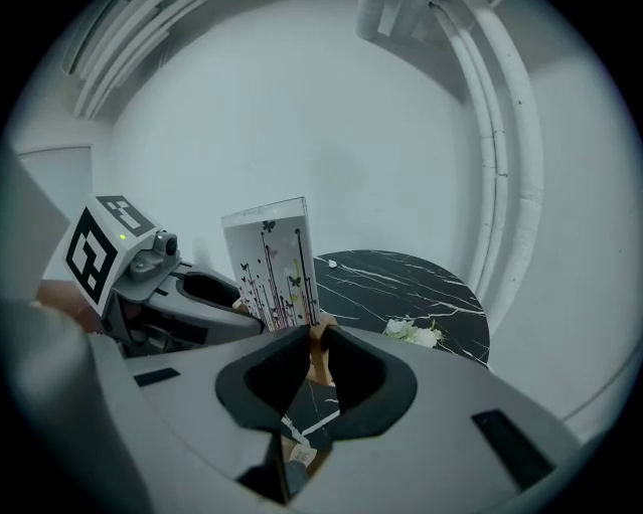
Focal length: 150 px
distance from camera to pixel 371,346?
Answer:
Approx. 0.075 meters
Give me the range from the camera to pixel 308,283.
Answer:
Approx. 0.106 meters
Is pixel 392,121 nearer the camera than pixel 418,340 is?
Answer:
No
Report the depth value at pixel 399,182.
Answer:
Approx. 0.663 meters
Give an estimate of the distance between pixel 399,182 and pixel 210,368.
Answer:
Approx. 0.865 meters
